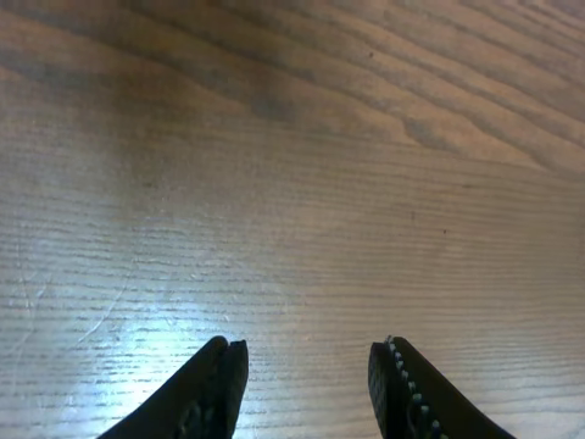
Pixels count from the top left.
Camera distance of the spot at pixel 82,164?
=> It's 15.6 centimetres away.
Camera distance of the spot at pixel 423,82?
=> It's 20.0 centimetres away.
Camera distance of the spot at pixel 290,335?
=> It's 19.9 centimetres away.
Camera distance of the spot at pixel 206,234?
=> It's 17.7 centimetres away.
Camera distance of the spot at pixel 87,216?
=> It's 16.0 centimetres away.
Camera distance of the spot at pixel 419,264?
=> It's 21.8 centimetres away.
